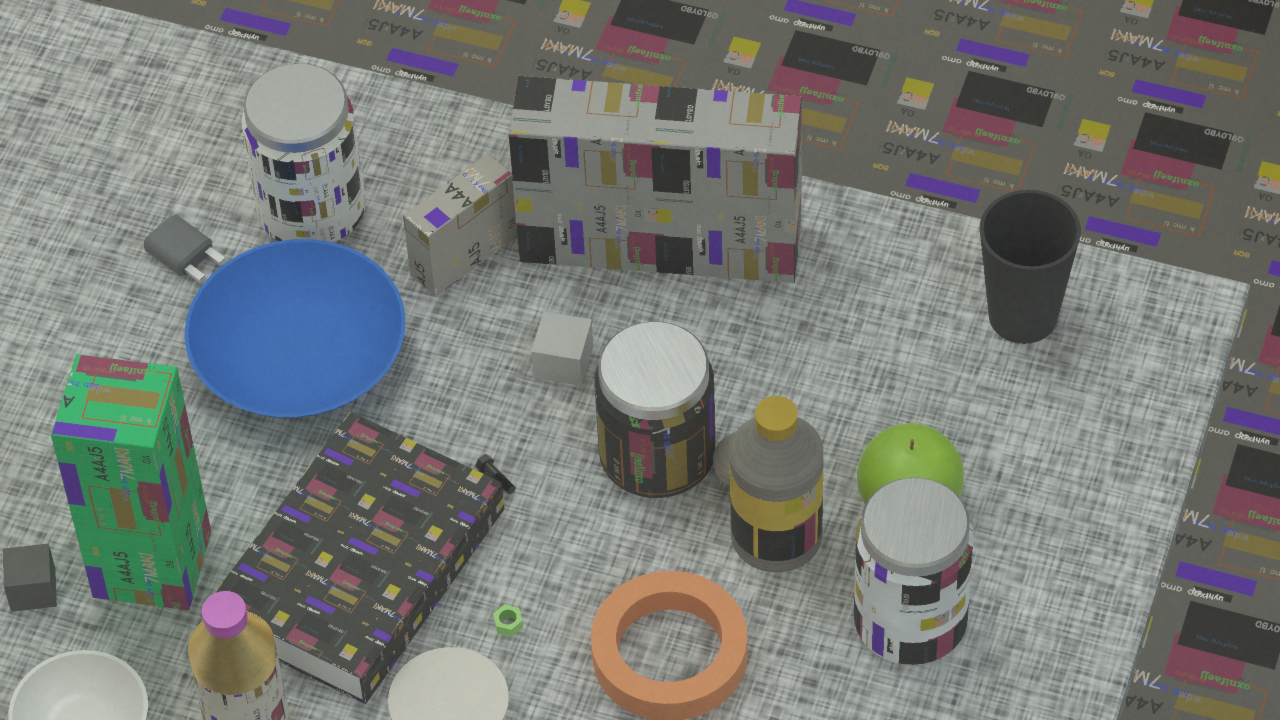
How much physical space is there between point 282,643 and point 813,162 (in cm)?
123.9

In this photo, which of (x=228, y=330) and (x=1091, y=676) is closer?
(x=1091, y=676)

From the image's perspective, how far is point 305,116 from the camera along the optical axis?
3.018 m

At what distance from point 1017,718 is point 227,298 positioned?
2.260 feet

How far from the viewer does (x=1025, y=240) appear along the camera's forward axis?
3024mm

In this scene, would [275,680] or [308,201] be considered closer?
[275,680]

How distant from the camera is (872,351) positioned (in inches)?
119.60

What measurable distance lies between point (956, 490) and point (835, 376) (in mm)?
166

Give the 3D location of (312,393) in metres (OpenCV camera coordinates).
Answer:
(-0.247, 0.025, 3.025)

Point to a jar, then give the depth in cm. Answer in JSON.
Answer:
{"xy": [303, 154], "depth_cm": 301.8}

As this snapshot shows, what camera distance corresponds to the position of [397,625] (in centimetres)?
286.4

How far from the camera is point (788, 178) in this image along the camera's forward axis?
2.974 metres

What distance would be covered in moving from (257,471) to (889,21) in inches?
50.32

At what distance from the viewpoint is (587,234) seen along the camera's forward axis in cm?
305.8

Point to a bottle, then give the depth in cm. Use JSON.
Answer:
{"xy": [776, 488], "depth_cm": 283.7}

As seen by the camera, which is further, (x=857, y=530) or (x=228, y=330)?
(x=228, y=330)

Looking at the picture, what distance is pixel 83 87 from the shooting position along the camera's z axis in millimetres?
3214

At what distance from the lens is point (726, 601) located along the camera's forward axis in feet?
9.454

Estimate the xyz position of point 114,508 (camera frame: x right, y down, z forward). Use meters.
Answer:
(-0.369, 0.104, 2.822)
